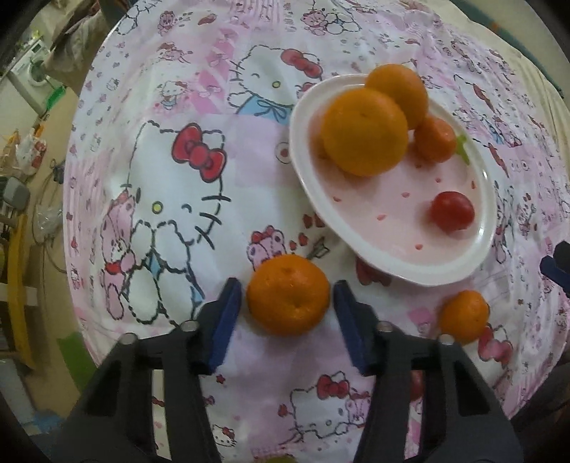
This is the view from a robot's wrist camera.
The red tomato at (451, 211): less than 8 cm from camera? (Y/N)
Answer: N
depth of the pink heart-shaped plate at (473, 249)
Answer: 12.5 cm
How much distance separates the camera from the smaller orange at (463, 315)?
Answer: 10.7 cm
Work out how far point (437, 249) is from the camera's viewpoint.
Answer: 14.0 cm
